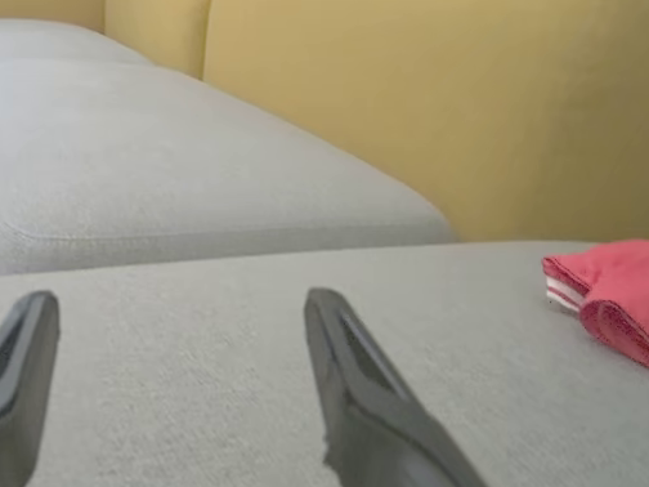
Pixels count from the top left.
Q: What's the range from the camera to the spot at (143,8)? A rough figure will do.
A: 2009 mm
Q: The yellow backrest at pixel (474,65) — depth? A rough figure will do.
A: 843 mm
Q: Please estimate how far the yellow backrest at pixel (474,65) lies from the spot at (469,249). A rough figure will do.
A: 334 mm
